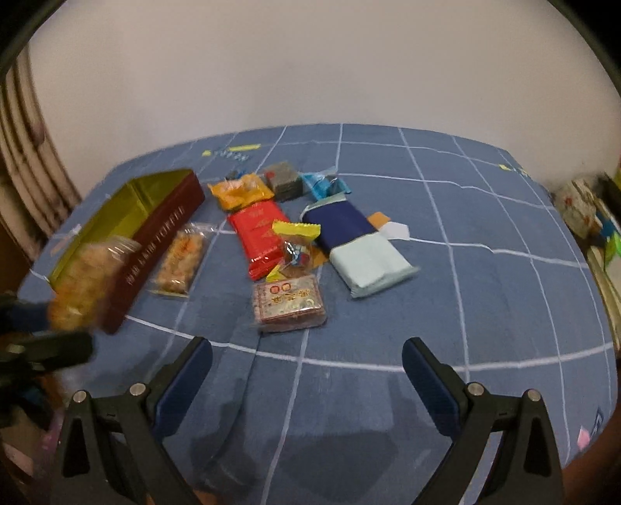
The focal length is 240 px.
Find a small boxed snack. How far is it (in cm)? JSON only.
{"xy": [285, 305], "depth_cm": 16.6}
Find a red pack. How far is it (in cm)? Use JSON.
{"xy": [253, 222], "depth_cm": 24.5}
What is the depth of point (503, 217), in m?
0.231
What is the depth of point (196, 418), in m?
0.135
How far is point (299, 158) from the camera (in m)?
0.362
